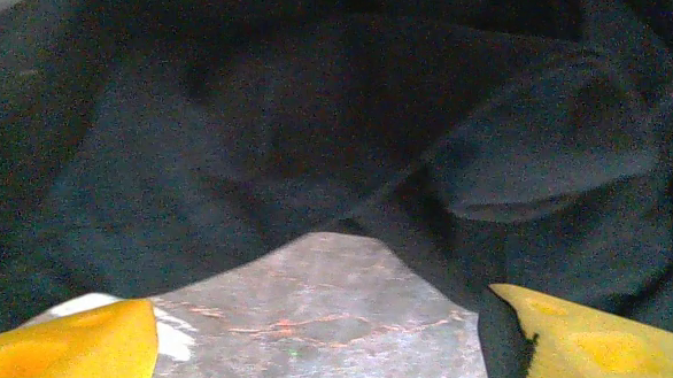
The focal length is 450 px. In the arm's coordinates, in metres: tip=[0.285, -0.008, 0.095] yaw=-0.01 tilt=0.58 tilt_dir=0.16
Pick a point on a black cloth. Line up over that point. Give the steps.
Black cloth: at (148, 89)
Spot straight below the gripper: (193, 175)
Error right in the picture ≈ -0.012 m
Error up in the picture ≈ 0.035 m
Picture right, in the arm's axes = (cos(yaw), sin(yaw)) = (cos(-0.01), sin(-0.01)) = (1.000, -0.010)
Picture up, in the arm's axes = (-sin(yaw), cos(yaw)) = (0.010, 1.000)
Move = error right × picture right + error up × picture up = -0.012 × (1.000, -0.010) + 0.035 × (0.010, 1.000) = (-0.012, 0.035) m
Target = tip + move = (0.285, -0.008) + (-0.012, 0.035) = (0.273, 0.027) m
Distance to move = √((-0.012)² + 0.035²) = 0.037 m
Lined up to begin with (within 0.02 m)? 0.037 ≥ 0.02, so no
